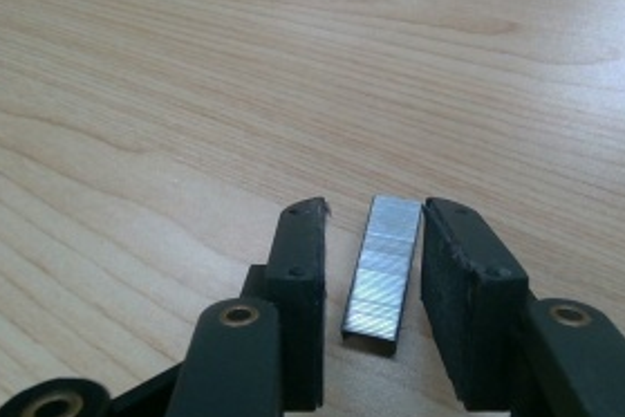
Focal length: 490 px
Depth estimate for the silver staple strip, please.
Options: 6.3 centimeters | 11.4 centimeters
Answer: 11.4 centimeters
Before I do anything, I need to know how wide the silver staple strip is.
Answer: 1.2 centimeters.
